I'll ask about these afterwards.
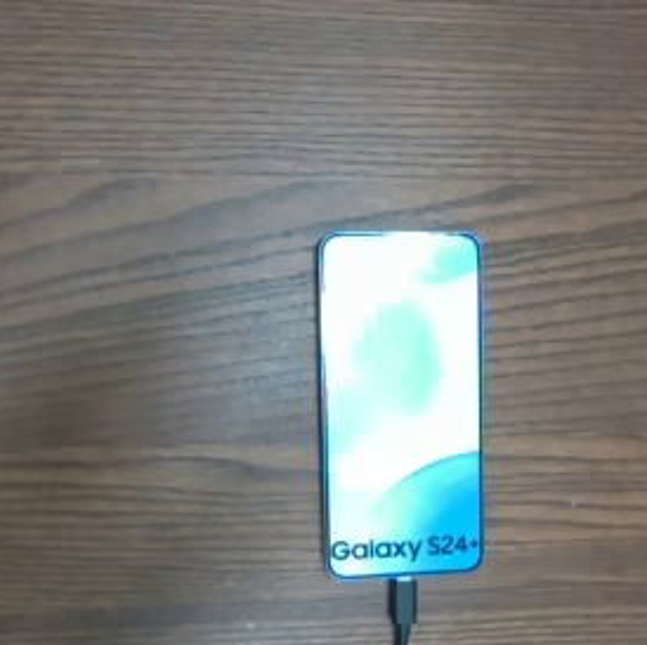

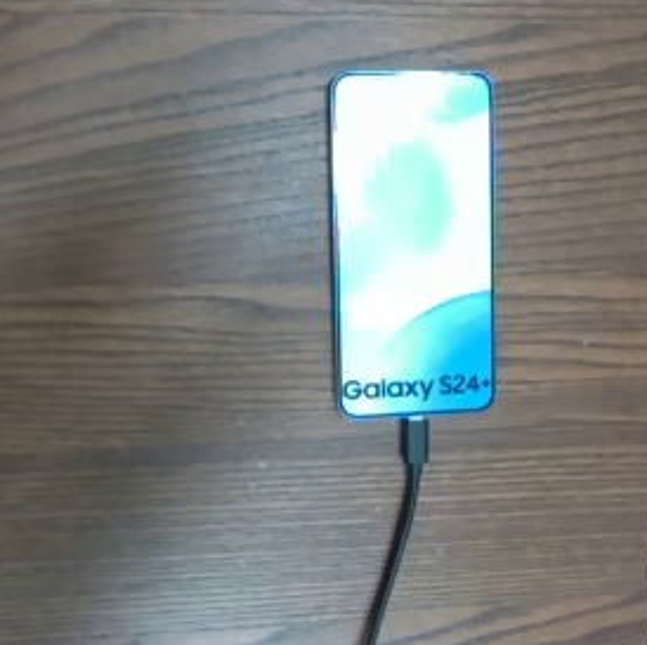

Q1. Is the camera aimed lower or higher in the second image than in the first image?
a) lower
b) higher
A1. a)

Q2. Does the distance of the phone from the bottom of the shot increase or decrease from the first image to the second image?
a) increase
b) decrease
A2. a)

